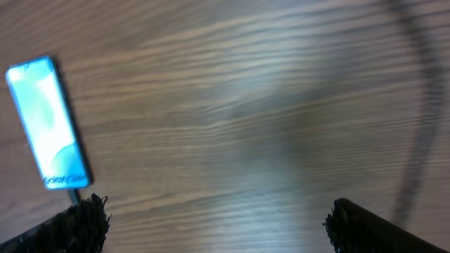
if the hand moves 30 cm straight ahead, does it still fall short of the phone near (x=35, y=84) nope
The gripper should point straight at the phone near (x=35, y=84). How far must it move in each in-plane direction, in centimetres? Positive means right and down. [-21.8, -0.5]
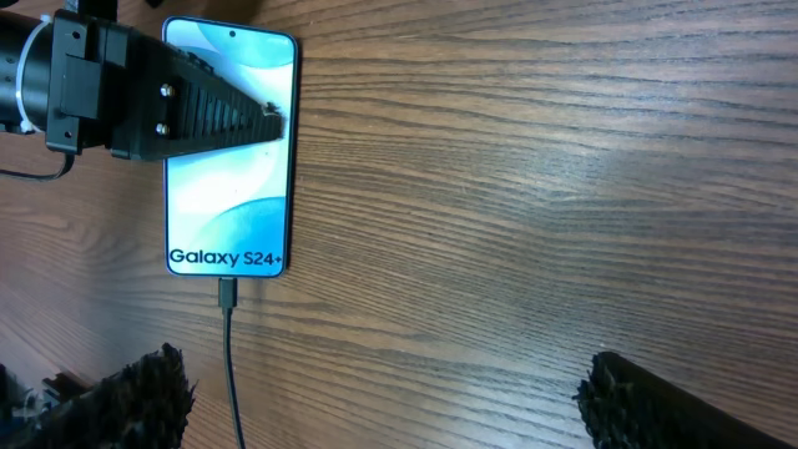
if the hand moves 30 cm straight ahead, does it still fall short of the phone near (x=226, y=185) nope
